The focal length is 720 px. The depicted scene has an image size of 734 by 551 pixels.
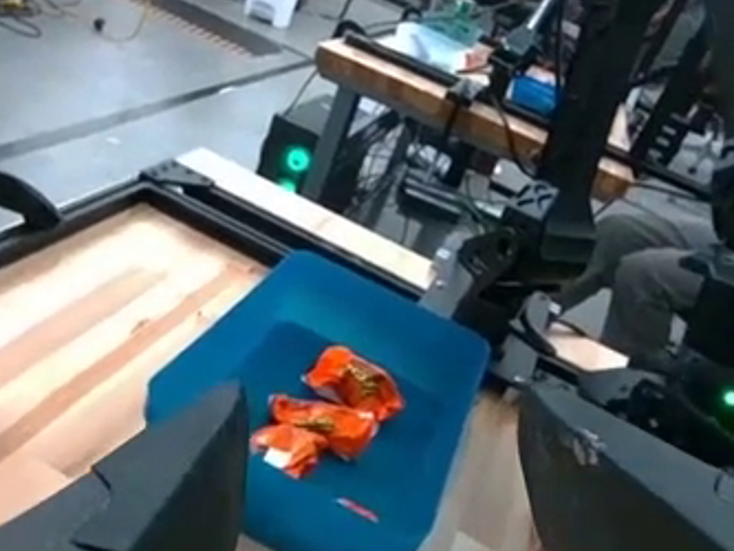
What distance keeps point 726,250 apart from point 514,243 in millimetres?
177

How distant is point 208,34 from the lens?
4.76 metres

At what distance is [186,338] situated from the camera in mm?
575

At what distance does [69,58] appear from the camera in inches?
138.53

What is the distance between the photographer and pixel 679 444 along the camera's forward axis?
1.582 feet

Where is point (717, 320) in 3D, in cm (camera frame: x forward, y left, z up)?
(47.2, -22.5, -3.0)

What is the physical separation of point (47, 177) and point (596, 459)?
2.68 meters

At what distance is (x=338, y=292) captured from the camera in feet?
2.06

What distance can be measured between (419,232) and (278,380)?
7.698 ft

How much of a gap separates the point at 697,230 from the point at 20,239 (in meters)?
1.71

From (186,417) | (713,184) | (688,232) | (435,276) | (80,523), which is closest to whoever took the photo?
(80,523)

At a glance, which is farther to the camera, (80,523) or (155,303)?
(155,303)

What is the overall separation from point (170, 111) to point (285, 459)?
3207mm

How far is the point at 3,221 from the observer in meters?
0.61

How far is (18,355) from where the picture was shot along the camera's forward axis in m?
0.49

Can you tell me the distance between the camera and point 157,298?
1.986ft

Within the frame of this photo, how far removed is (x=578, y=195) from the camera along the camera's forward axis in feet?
2.02

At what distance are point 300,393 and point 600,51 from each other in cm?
35.9

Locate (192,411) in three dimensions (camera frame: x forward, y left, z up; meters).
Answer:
(0.090, 0.022, -0.017)

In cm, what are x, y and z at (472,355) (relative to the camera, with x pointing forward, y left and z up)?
(60.6, -8.8, -6.8)

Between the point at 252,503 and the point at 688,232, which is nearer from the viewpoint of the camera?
the point at 252,503

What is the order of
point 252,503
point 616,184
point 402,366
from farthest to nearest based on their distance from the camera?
point 616,184 → point 402,366 → point 252,503
